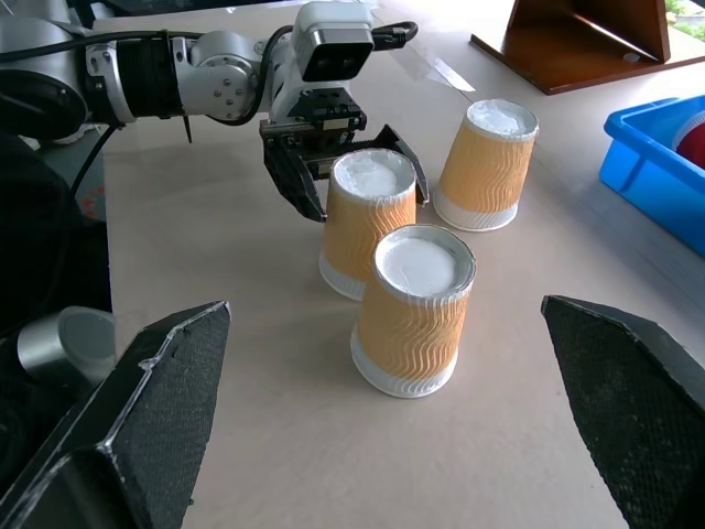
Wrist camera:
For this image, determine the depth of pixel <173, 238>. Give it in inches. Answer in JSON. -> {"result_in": 14}
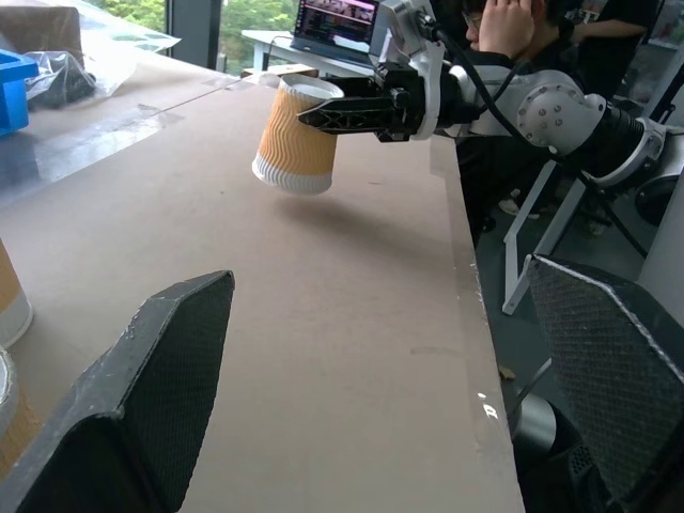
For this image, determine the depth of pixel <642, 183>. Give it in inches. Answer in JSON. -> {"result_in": 14}
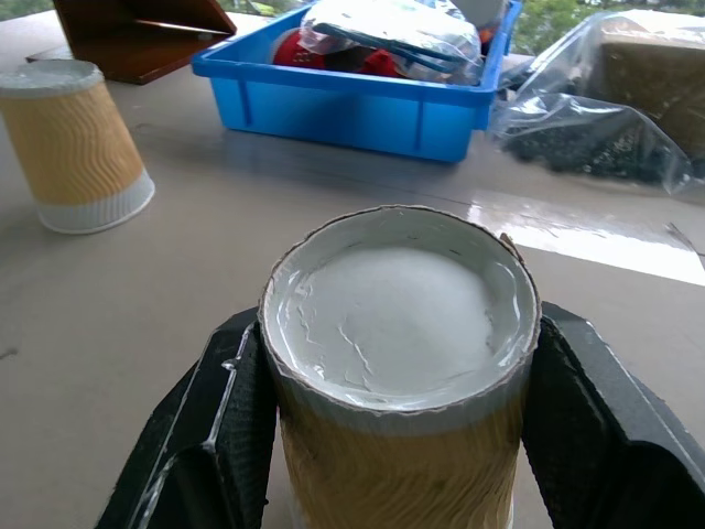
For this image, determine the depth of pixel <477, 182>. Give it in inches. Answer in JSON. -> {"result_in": 13}
